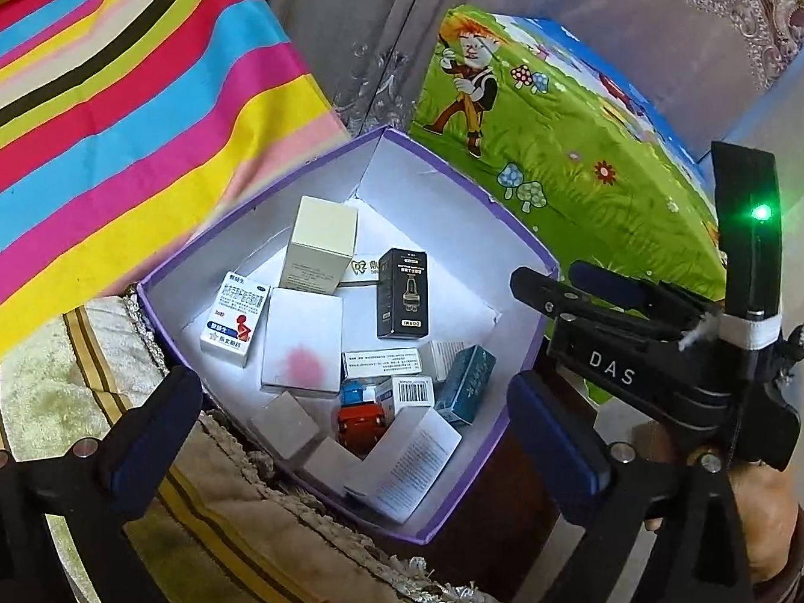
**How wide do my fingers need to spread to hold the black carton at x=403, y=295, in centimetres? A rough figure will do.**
Roughly 5 cm.

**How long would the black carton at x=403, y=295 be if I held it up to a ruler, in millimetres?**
Roughly 85 mm.

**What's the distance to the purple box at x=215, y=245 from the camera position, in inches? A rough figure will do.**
Roughly 10 in.

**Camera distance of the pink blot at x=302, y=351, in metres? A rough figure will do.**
Roughly 0.30 m.

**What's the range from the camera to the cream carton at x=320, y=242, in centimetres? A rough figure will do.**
Roughly 29 cm.

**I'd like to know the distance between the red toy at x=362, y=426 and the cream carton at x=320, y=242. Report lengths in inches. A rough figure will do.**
Roughly 6 in.

